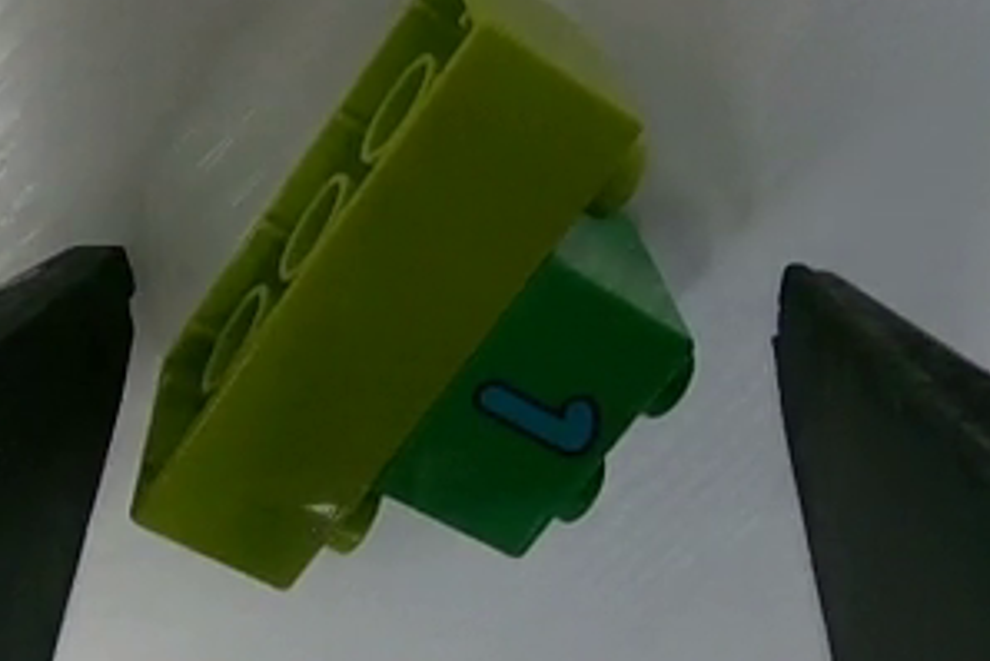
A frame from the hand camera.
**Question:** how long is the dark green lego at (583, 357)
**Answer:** 1.3 inches

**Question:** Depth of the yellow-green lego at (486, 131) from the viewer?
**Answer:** 4.8 inches

